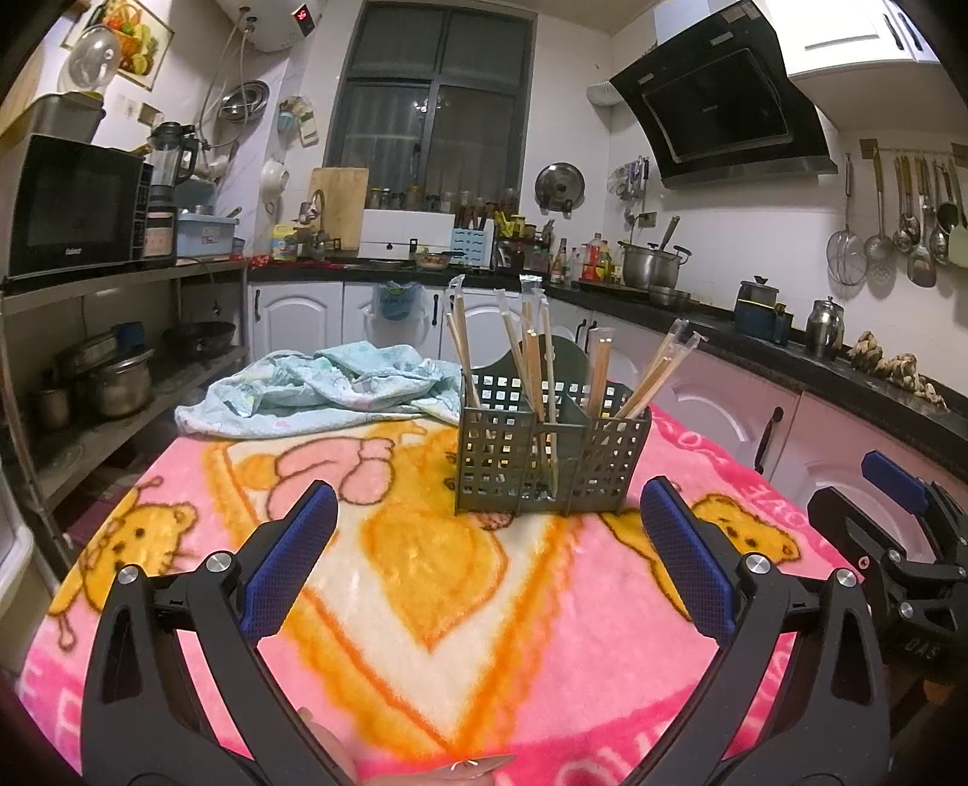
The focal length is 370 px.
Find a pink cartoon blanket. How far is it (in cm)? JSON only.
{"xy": [424, 581], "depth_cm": 25.1}
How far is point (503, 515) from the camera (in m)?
0.341
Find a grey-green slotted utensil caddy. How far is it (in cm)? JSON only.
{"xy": [548, 460], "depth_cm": 33.0}
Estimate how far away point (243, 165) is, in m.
1.308
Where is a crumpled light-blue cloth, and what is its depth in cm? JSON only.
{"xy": [315, 387], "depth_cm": 49.9}
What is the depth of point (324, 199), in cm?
156.1
